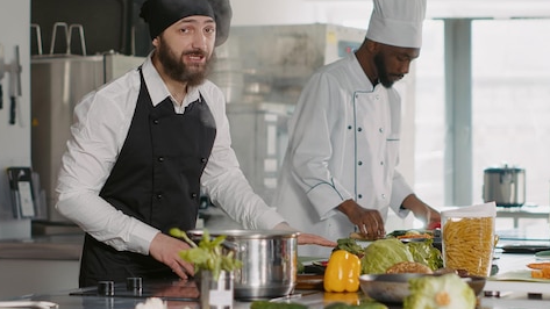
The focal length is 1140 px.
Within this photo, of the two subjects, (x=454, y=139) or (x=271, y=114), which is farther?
(x=454, y=139)

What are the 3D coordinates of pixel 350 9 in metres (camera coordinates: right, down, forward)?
(0.79, -1.52, 11.92)

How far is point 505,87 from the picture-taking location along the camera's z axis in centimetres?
1241

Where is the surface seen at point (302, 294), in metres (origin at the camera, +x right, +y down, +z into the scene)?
(0.07, 0.34, 2.75)

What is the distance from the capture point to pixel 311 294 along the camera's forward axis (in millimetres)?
2776

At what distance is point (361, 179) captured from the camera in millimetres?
4636

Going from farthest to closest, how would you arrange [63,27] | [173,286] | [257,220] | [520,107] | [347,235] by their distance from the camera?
[520,107], [63,27], [347,235], [257,220], [173,286]

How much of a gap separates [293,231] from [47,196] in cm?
344

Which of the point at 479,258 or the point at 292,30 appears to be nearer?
the point at 479,258

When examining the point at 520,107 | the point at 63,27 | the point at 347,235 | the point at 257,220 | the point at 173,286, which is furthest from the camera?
the point at 520,107

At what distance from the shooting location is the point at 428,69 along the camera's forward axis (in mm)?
12547

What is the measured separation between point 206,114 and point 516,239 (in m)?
1.66

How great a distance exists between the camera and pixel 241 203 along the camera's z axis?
3.54 metres

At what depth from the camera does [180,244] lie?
295 centimetres

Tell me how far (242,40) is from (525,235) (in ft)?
11.0

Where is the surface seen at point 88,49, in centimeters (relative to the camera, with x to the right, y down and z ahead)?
(-103, -58, 632)

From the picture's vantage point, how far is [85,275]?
3.37 metres

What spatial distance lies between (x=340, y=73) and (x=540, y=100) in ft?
26.6

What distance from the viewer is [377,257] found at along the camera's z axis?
2.89m

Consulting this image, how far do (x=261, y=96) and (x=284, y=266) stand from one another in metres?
5.04

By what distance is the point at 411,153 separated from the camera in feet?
29.9

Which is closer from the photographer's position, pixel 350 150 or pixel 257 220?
pixel 257 220

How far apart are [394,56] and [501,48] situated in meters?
8.11
